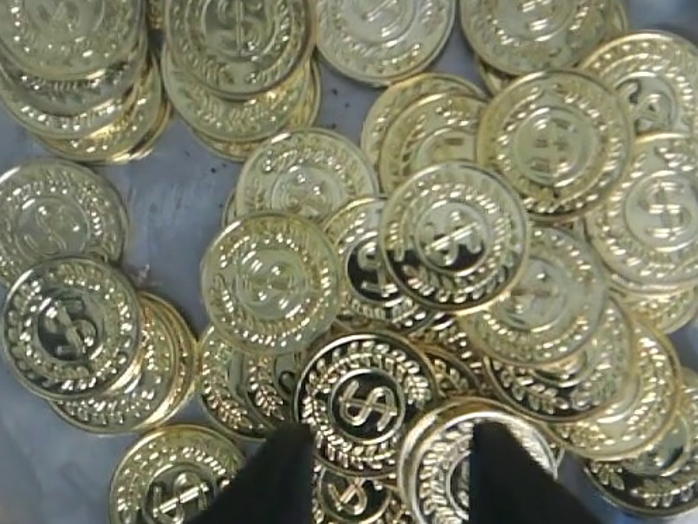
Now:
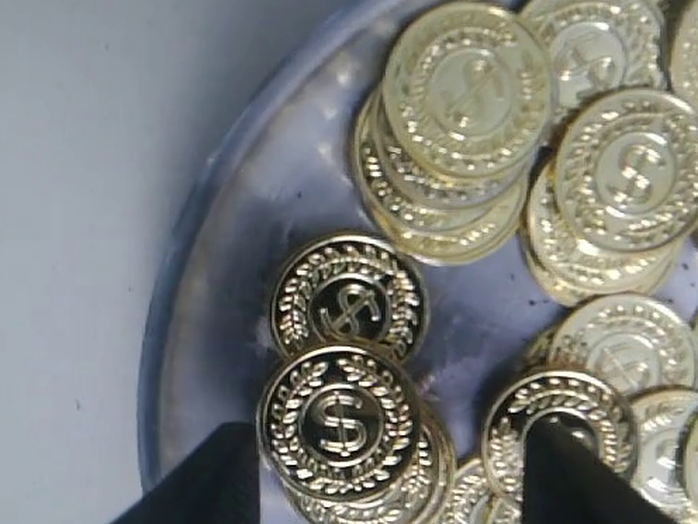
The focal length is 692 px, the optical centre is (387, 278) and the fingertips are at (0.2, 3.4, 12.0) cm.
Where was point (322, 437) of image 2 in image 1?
[58, 344]
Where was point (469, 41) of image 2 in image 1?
out of view
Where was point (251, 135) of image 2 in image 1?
out of view
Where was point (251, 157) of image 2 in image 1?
out of view
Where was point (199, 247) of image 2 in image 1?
out of view
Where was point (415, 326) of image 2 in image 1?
[114, 223]
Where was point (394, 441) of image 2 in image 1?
[119, 328]
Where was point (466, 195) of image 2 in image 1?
[98, 90]
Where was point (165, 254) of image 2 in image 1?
out of view
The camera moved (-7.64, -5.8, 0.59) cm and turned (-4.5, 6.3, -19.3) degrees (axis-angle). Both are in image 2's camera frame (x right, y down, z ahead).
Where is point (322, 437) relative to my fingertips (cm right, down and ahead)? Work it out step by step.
Match in image 1: (58, 344)
Lens distortion: small
Corrected for the turn = (58, 344) rotated by (4.5, -6.3, 19.3) degrees = (-35, 160)
Parallax in x = -35 - 322 = -357 px
Pixels from centre = -35 - 387 = -422 px
Depth = (focal length × move right - pixels from centre × move ahead) / parallax = (692 × (-7.64) - (-422) × 0.59) / (-357) = (-5286.88 - (-248.98)) / (-357) = -5037.9 / (-357) = 14.1 cm
Right of the camera = (x - centre x) × depth / focal length = (322 - 387) × 14.1 / 692 = -1.3 cm
Down from the camera = (y - centre y) × depth / focal length = (437 - 278) × 14.1 / 692 = 3.2 cm
From the fingertips = (right, down, depth) - fingertips = (-1.3, 3.2, 14.1) - (0.2, 3.4, 12.0) = (-1.5, -0.2, 2.1) cm
Is that point where the fingertips would close? no
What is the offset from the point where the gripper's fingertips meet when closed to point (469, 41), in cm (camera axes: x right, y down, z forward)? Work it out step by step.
Match in image 1: out of view, so can't triangulate
Depth ≈ 13.1 cm
Right of the camera = (x - centre x) × depth / focal length = (469 - 387) × 13.1 / 692 = 1.6 cm
Down from the camera = (y - centre y) × depth / focal length = (41 - 278) × 13.1 / 692 = -4.5 cm
From the fingertips = (right, down, depth) - fingertips = (1.6, -4.5, 13.1) - (0.2, 3.4, 12.0) = (1.4, -7.9, 1.1) cm
Is that point where the fingertips would close? no
